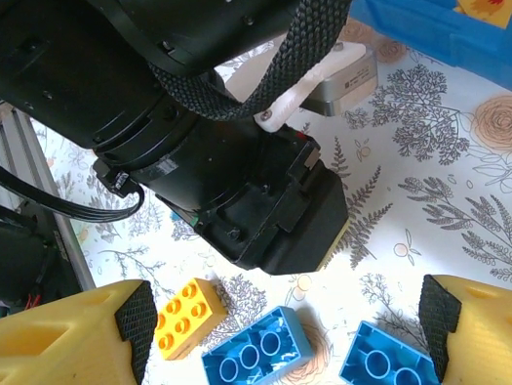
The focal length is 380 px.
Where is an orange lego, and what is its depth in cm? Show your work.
Pixel: (194, 312)
Edge pixels: (169, 302), (204, 337)
Size in the image = √((204 - 169)² + (337 - 302)²) = 49 px
True size ≈ 3.5 cm
Depth = focal length · true size / size in the image = 380 · 3.5 / 49 = 27.1 cm
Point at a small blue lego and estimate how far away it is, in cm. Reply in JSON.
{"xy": [378, 360], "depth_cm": 19.8}
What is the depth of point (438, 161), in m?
0.246
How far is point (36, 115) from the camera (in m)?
0.122
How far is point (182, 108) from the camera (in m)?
0.140
